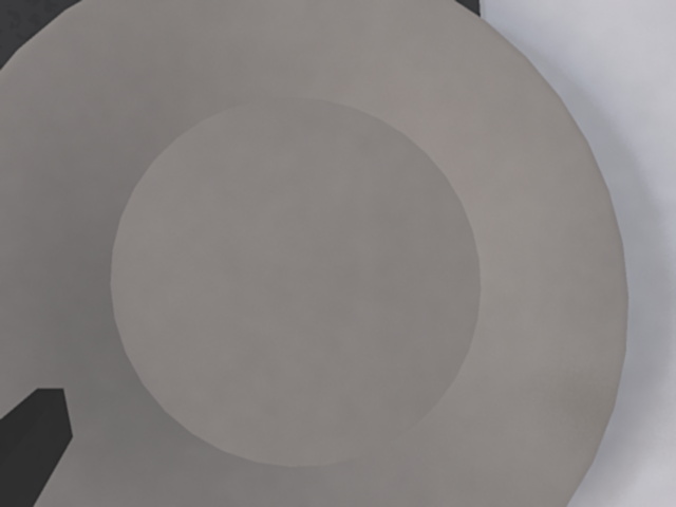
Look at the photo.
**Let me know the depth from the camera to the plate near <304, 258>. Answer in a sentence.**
The plate near <304, 258> is at a depth of 0.184 m.

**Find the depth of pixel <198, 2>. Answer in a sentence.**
The image puts pixel <198, 2> at a depth of 0.180 m.

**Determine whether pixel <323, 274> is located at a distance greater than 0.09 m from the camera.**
yes

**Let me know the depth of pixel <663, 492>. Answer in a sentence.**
Looking through the camera, pixel <663, 492> is about 0.200 m away.

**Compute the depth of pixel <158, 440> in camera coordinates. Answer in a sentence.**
The camera sees pixel <158, 440> at a depth of 0.163 m.

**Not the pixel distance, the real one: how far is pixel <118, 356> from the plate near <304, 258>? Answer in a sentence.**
The Euclidean distance from pixel <118, 356> to the plate near <304, 258> measures 0.062 m.

